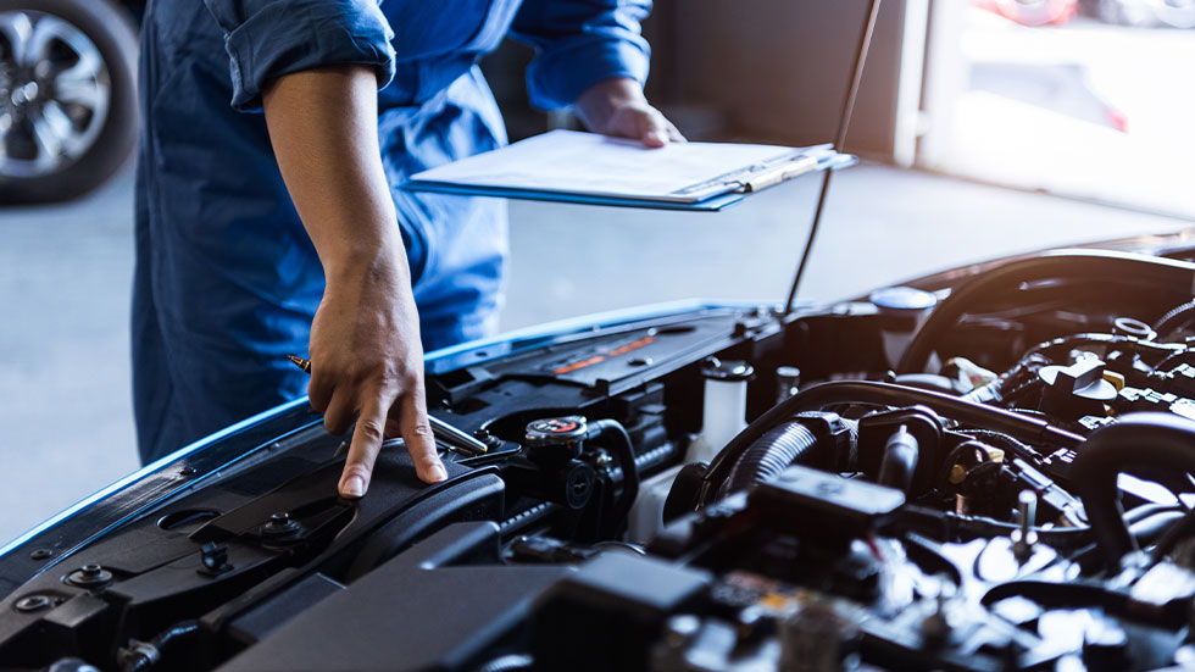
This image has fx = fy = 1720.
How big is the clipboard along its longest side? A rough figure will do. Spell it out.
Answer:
thirty-five centimetres
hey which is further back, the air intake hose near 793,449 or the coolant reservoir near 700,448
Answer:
the coolant reservoir
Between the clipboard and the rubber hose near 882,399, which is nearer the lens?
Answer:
the rubber hose
